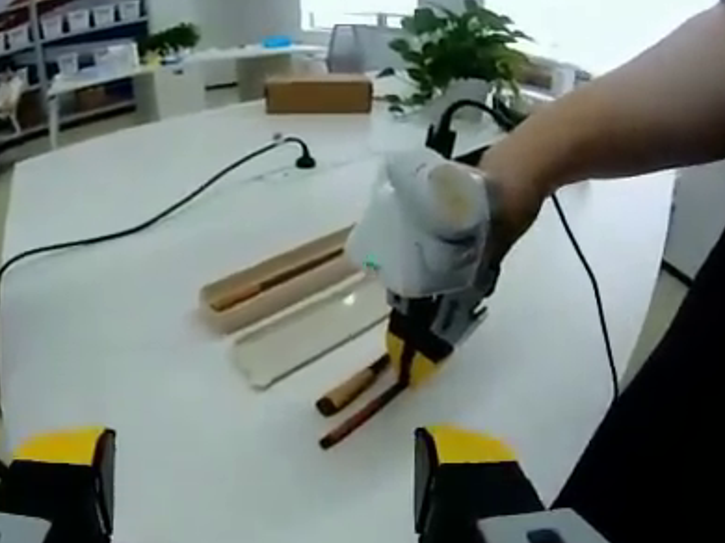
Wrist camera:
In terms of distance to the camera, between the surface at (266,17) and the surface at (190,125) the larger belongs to the surface at (266,17).
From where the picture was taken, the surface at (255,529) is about 20 cm away.
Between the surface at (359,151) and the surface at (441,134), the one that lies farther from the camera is the surface at (359,151).
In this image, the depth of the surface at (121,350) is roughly 31 cm.
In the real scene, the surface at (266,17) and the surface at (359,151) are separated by 428 cm, point to point.
